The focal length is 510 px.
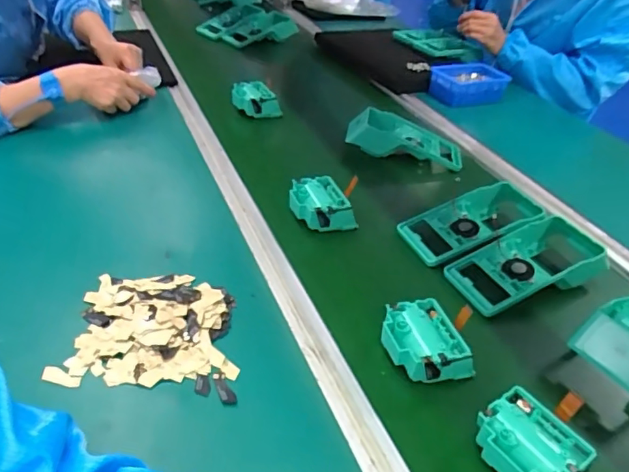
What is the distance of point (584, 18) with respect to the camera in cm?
121.2

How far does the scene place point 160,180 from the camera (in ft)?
2.412

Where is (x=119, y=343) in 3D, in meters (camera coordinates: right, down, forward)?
(-0.183, 0.101, 0.472)

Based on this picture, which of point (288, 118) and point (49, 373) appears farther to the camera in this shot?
point (288, 118)

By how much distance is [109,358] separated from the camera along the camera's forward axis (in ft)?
1.513

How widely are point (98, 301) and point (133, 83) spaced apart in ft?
1.568

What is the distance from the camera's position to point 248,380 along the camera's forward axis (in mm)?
463

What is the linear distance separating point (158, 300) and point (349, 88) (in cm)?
75.4

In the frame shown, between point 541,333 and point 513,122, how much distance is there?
66.1 cm

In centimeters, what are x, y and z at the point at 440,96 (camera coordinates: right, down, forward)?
(26.4, -29.2, 109.6)

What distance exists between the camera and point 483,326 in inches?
21.91

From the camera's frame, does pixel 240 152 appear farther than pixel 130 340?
Yes

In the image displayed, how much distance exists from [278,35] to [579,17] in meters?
0.697

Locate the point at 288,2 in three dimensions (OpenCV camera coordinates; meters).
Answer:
(-0.082, -0.719, 1.585)

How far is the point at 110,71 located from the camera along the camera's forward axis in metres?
0.832

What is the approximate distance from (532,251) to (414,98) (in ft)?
1.671

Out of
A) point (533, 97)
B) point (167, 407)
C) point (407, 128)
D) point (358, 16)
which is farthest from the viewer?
point (358, 16)

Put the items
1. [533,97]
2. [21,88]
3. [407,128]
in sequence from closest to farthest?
[21,88] → [407,128] → [533,97]

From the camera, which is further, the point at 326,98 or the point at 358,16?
the point at 358,16

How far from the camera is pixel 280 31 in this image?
4.135ft

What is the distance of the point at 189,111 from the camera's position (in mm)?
864

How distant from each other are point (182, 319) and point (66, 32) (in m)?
0.768

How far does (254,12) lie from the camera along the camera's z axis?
1316 millimetres
